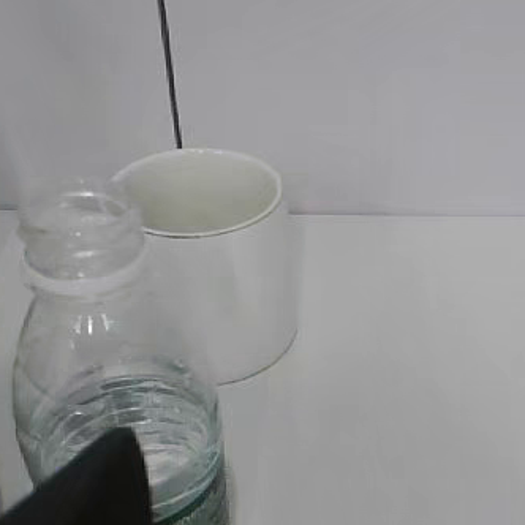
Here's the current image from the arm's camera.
<question>What is the lateral distance, with direction, from the gripper tips to the white mug @ column 223, row 241 (cm)? Use signs: + is right.</question>
<answer>-5.2</answer>
<question>If we only count the gripper's forward direction, how far is the white mug @ column 223, row 241 from the fingertips (cm)?</question>
<answer>21.6</answer>
